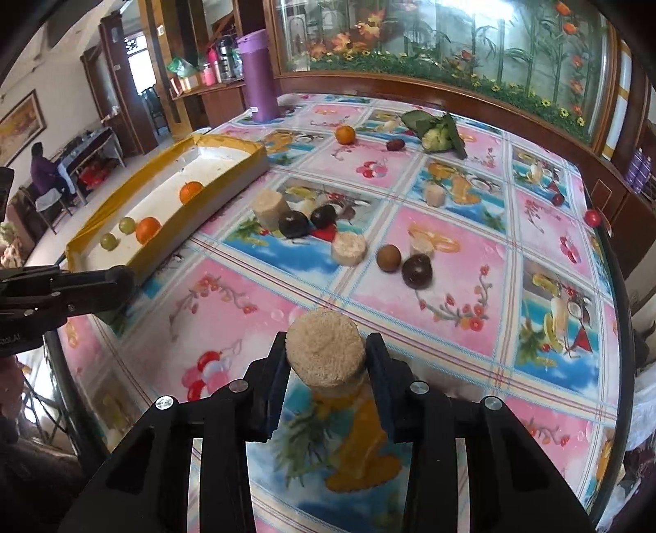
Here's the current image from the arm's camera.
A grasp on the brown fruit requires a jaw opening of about two centimetres.
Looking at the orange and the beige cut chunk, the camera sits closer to the beige cut chunk.
